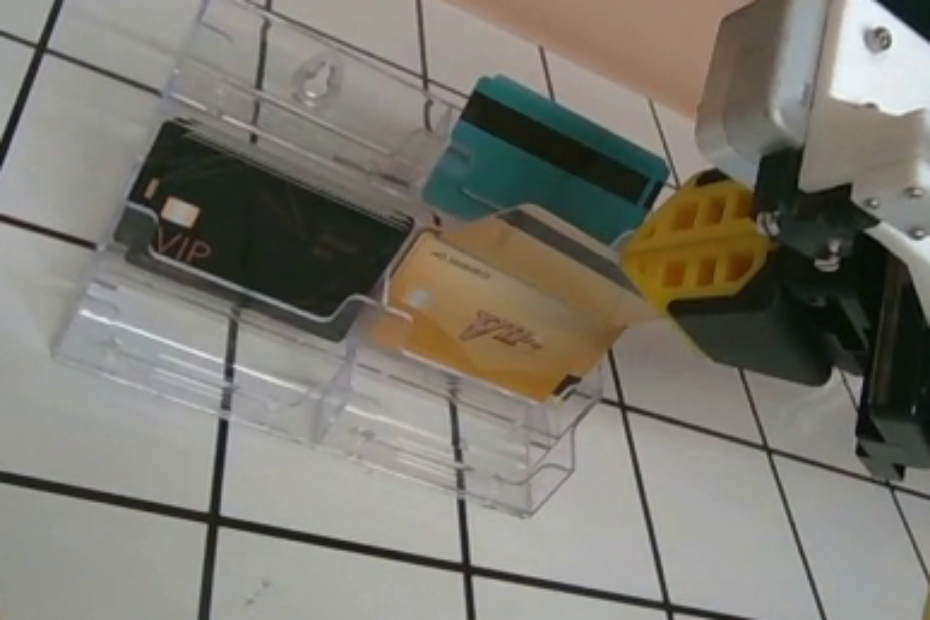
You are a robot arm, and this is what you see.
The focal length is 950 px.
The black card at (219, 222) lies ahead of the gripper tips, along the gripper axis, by 227 millimeters.
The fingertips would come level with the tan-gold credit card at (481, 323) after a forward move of 247 millimeters.
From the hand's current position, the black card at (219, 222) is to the left.
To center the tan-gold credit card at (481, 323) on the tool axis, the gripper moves 10 millimeters right and 121 millimeters down.
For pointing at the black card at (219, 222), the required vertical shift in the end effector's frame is down.
